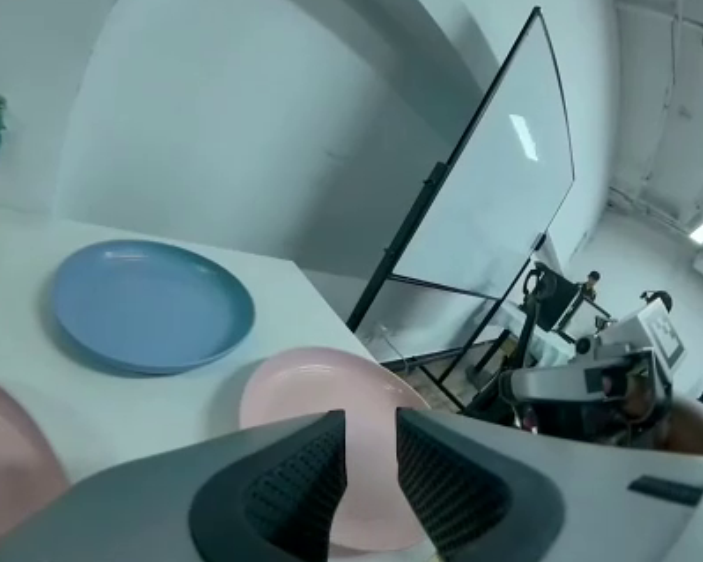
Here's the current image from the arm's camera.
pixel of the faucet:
not in view
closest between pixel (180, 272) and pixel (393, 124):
pixel (180, 272)
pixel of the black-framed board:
(483, 184)
